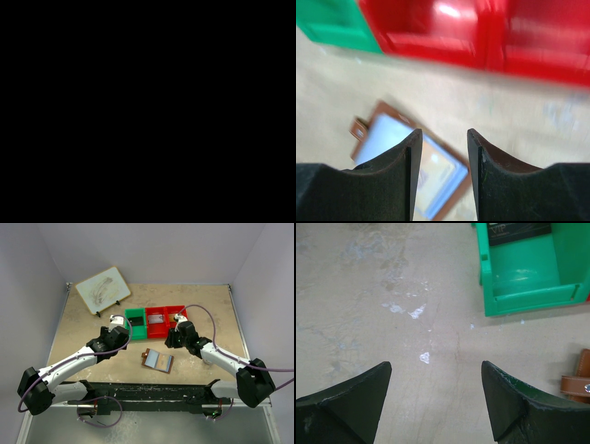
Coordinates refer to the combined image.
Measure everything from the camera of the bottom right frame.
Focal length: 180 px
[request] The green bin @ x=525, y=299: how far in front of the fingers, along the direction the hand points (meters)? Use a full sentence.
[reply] For the fingertips to be even with the green bin @ x=525, y=299, the arm must advance 0.093 meters.
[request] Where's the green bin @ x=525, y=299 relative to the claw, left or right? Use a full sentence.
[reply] To bring the tool in line with the green bin @ x=525, y=299, nudge it right.
